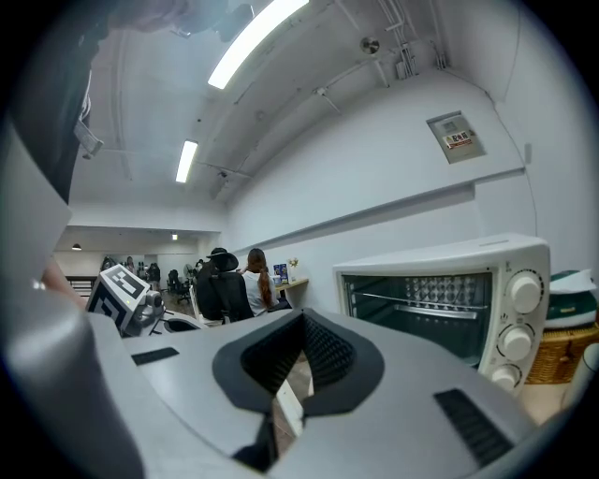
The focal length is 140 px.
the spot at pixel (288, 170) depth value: 217.7 centimeters
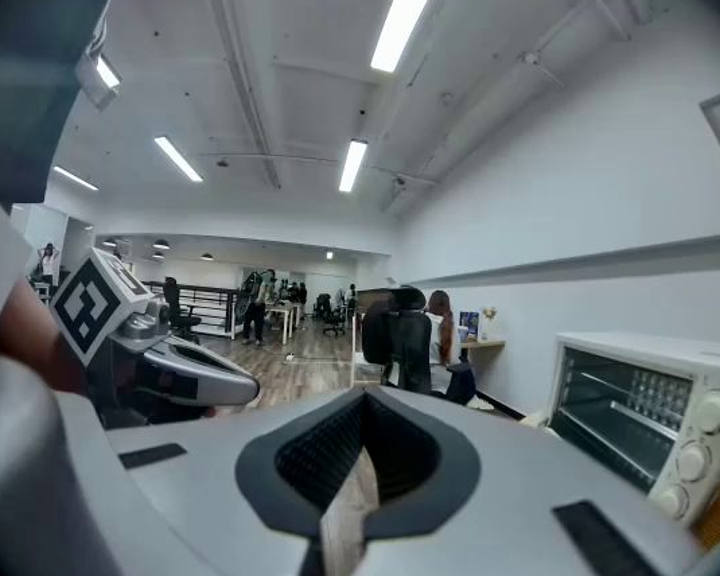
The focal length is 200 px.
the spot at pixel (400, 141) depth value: 242.5 centimeters
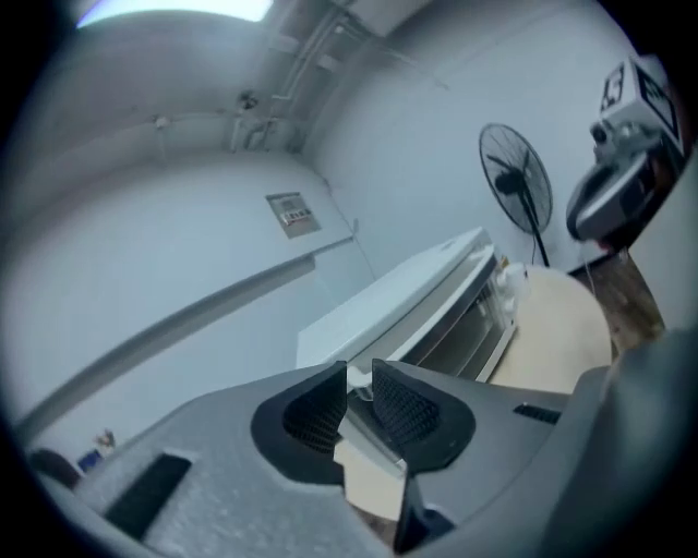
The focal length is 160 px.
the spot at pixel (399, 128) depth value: 123.1 centimeters
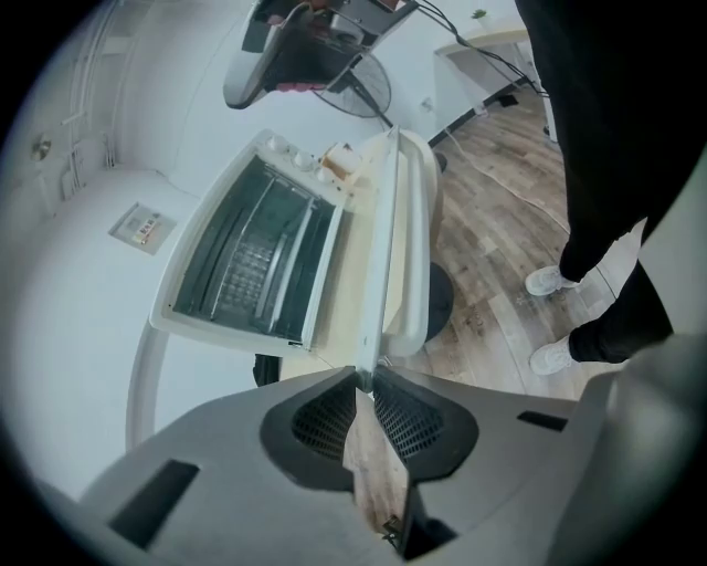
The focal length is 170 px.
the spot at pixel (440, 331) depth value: 84.6 centimeters
